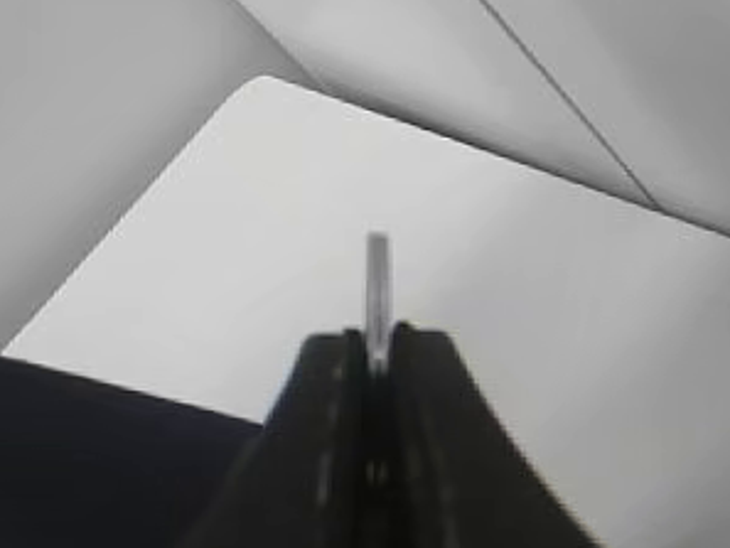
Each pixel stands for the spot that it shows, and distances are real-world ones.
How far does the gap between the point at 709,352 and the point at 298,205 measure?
0.30 meters

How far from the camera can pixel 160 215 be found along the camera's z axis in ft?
2.43

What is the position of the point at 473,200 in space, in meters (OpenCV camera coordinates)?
(0.044, -0.030, 0.488)

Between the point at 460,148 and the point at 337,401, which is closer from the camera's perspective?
the point at 337,401

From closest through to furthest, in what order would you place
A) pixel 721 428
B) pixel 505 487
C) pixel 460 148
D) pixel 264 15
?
pixel 505 487 → pixel 721 428 → pixel 460 148 → pixel 264 15

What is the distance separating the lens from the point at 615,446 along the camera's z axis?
13.59 inches

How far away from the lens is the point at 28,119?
757 millimetres

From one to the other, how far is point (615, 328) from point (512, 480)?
294 mm

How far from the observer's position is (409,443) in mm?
95

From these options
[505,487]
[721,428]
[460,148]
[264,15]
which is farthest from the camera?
[264,15]

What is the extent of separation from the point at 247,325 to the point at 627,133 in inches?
9.61

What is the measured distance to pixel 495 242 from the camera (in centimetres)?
45.7

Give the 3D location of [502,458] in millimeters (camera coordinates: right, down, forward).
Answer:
(10, 14, 93)

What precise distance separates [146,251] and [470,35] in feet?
1.16

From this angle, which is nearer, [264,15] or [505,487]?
[505,487]

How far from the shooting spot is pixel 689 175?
0.36 metres

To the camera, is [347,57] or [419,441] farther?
[347,57]

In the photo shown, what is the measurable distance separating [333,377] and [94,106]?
69.7cm

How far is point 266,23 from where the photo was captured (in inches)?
29.39

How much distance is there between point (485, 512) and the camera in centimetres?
8.6

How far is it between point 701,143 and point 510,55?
0.286 feet

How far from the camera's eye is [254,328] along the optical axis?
55.5 cm

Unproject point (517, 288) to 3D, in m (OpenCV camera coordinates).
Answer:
(0.054, 0.005, 0.428)
